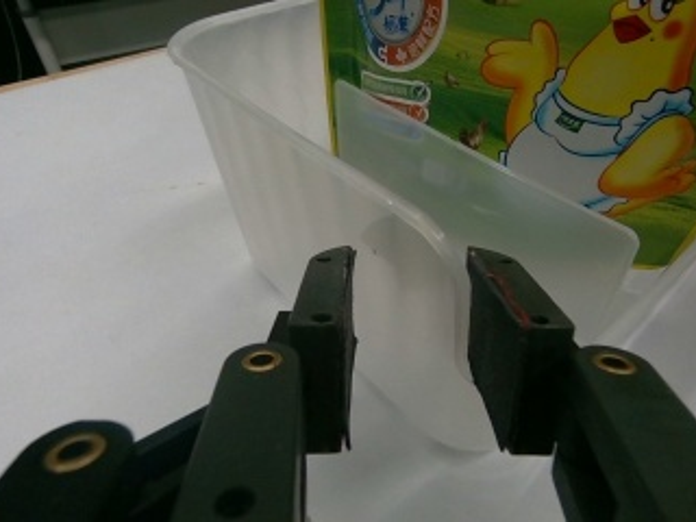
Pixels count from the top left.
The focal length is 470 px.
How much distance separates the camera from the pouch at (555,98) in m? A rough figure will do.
0.14 meters
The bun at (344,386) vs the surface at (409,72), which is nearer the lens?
I can't find the bun in this picture.
